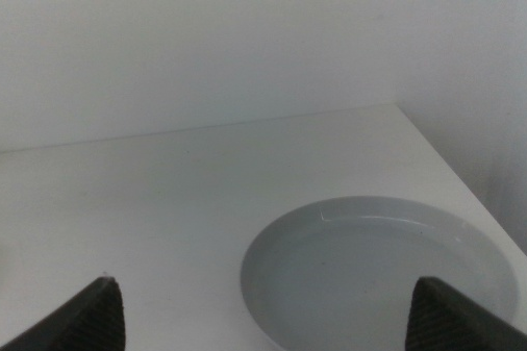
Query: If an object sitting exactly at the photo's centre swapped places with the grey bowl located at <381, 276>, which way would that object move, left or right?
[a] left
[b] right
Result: [b]
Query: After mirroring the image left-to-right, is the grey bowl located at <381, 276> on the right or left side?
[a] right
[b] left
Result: [b]
